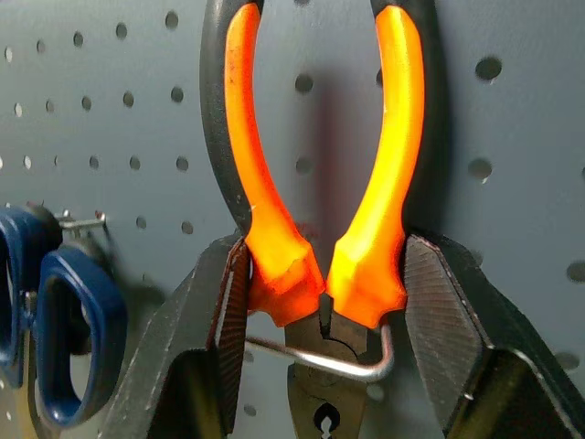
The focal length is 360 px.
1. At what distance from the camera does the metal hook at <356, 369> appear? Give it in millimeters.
Roughly 88 mm.
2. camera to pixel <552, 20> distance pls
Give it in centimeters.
8.3 cm from the camera.
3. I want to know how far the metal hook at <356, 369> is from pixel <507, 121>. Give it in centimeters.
The distance is about 7.2 cm.
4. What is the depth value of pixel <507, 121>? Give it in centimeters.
It's 8.8 cm away.
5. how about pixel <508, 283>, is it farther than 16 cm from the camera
nope
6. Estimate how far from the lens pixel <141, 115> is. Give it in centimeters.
Looks like 13.3 cm.
